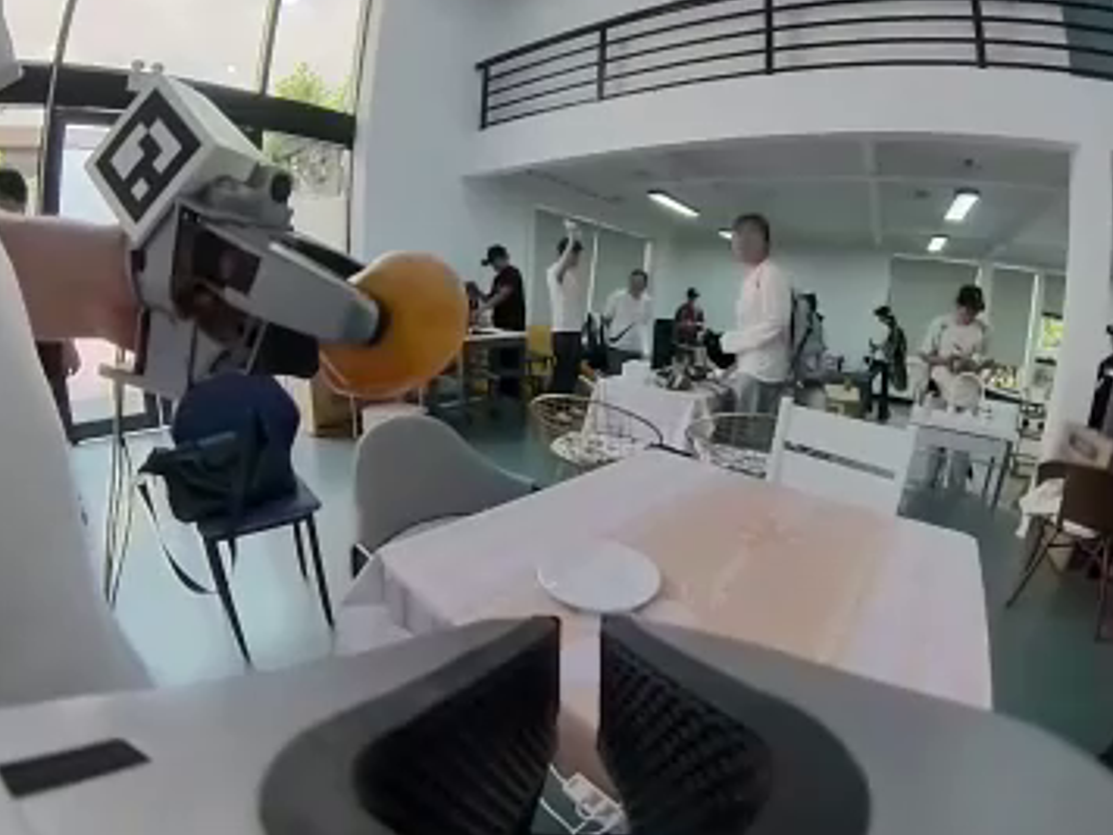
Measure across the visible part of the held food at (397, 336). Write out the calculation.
Physical size: about 8.0 cm
Endpoints: (371, 402), (431, 254)
Size in pixels = sqrt((431 - 371)^2 + (402 - 254)^2) = 160 px
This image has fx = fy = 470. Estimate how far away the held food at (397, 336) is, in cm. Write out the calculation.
Depth = focal length * physical size / size in pixels = 470 * 8.0 / 160 = 23.5 cm
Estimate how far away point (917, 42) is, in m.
2.392
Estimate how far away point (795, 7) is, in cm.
274.0
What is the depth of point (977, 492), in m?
3.042
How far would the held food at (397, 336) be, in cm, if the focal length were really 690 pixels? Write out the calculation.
Depth = focal length * physical size / size in pixels = 690 * 8.0 / 160 = 34.5 cm
